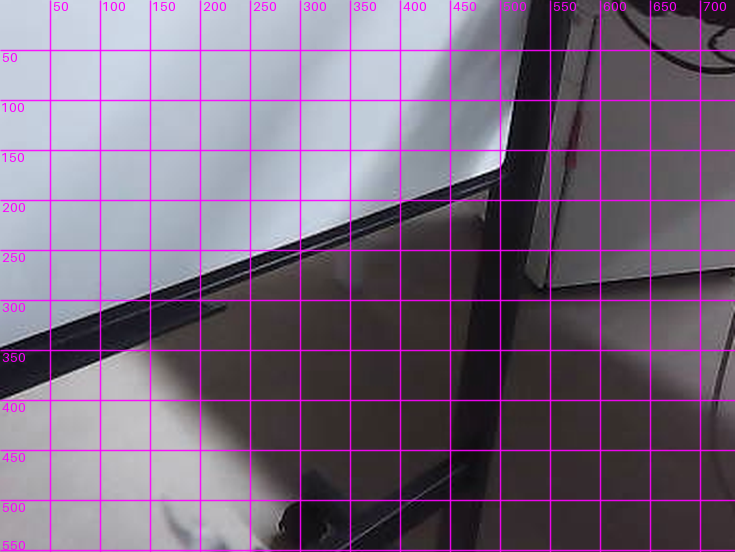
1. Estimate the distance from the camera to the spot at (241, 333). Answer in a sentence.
That's 1.64 m.
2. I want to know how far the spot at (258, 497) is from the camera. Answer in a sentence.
I'd estimate 1.31 m.
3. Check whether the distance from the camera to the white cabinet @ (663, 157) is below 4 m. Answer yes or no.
Yes
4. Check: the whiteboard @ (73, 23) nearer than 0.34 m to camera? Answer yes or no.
No
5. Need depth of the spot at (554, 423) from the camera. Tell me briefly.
Close to 1.49 m.
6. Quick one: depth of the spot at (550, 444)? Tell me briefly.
Looks like 1.44 m.
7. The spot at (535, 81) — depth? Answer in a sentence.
The depth is 0.70 m.
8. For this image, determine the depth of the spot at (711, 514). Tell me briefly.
1.34 m.
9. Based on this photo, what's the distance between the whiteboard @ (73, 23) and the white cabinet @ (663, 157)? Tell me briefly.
Somewhere around 1.52 m.
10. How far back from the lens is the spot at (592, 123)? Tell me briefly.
Close to 1.65 m.
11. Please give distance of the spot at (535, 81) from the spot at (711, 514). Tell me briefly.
Looks like 0.90 m.
